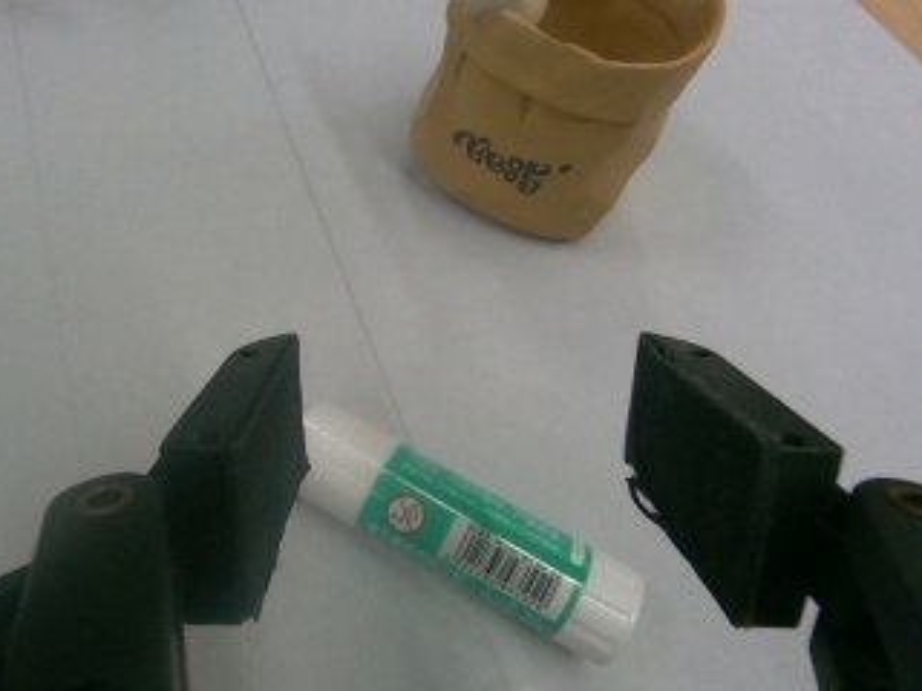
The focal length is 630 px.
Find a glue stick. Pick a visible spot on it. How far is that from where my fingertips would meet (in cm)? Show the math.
Where the fingertips would meet: at (460, 381), depth: about 11.2 cm
Glue stick: at (465, 525), depth: about 15.4 cm
Ahead = object depth - fingertip depth = 15.4 - 11.2 = 4.2 cm
Right of the fingertips: about 0.4 cm
Down from the fingertips: about 3.8 cm
Distance = sqrt(ahead^2 + right^2 + down^2) = sqrt(4.2^2 + 0.4^2 + 3.8^2) = 5.7 cm
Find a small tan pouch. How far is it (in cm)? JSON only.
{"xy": [560, 102], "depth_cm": 17.5}
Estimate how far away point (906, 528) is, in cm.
6.1
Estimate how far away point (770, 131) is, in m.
0.27
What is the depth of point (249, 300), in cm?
20.4
